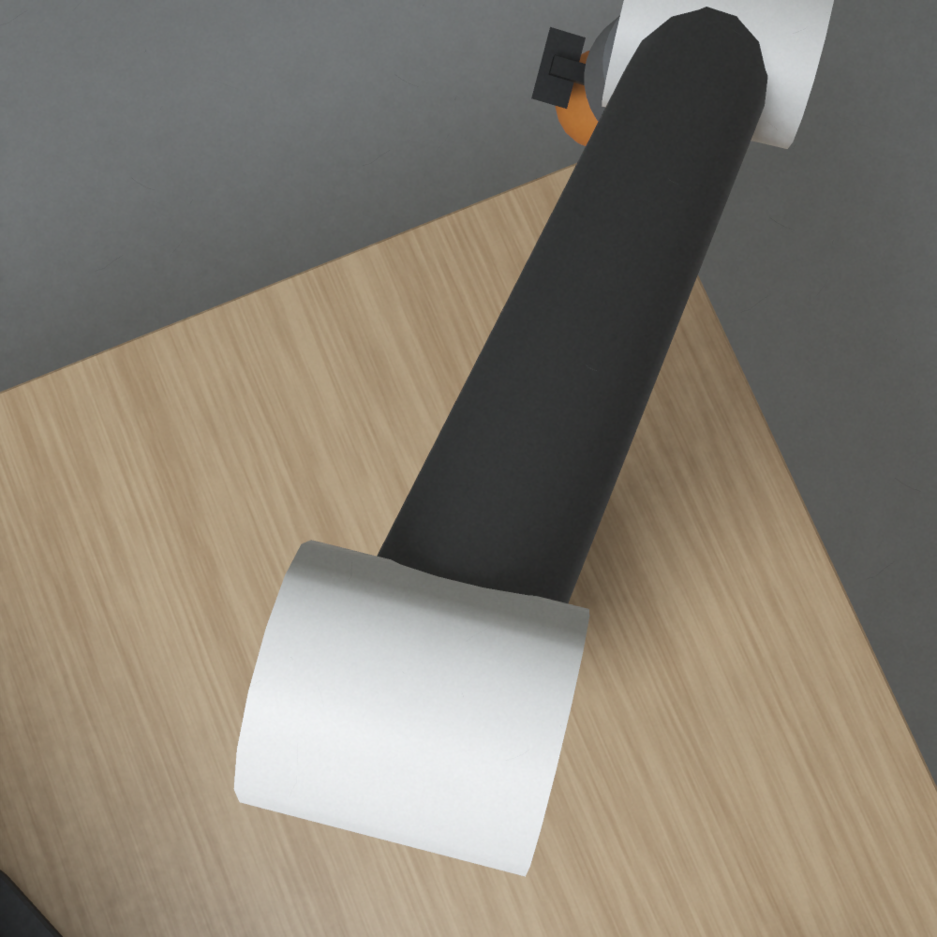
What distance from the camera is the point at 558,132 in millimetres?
1987

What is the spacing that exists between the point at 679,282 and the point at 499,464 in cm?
13.3

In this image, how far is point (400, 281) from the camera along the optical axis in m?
1.070

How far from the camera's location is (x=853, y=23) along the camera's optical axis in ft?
6.600

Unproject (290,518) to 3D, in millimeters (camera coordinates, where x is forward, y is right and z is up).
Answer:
(1039, -115, -32)

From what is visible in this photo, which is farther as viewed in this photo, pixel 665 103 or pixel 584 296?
pixel 665 103

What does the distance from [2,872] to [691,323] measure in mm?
559

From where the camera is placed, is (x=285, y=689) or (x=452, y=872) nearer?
(x=285, y=689)

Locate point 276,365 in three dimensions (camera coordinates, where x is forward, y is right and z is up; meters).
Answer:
(1.060, -0.126, 0.068)

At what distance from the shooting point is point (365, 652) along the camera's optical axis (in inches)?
17.77

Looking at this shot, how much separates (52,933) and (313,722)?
1.994 feet

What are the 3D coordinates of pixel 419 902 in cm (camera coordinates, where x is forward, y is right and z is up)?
(99.0, -3.0, -26.7)

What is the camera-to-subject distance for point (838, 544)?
188.0 centimetres

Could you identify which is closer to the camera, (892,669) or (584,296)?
(584,296)

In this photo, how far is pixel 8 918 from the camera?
981mm

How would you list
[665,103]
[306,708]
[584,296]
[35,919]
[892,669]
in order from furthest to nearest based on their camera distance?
[892,669] → [35,919] → [665,103] → [584,296] → [306,708]

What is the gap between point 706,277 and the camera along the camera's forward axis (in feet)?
6.388

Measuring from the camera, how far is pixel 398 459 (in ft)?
3.432

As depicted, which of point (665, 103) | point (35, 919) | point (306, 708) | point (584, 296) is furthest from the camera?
point (35, 919)

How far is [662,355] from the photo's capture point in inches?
23.41

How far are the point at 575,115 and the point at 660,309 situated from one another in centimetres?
38.1

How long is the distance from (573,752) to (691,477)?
0.631 ft

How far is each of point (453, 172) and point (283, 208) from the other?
8.37 inches
